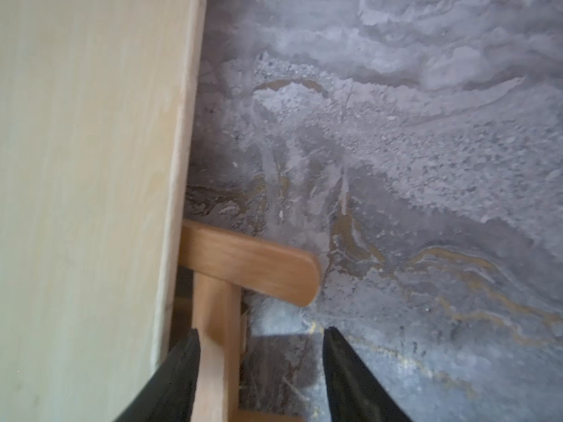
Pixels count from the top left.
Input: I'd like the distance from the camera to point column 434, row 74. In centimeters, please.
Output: 11.6 cm or so.
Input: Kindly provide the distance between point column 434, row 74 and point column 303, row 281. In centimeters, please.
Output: About 10.8 cm, straight-line.
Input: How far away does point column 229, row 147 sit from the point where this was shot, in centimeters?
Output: Point column 229, row 147 sits about 13.5 cm away.
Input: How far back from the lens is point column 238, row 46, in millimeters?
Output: Its depth is about 133 mm.
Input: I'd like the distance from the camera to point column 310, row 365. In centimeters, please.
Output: Roughly 12.7 cm from the viewpoint.
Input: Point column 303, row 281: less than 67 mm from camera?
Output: Nope
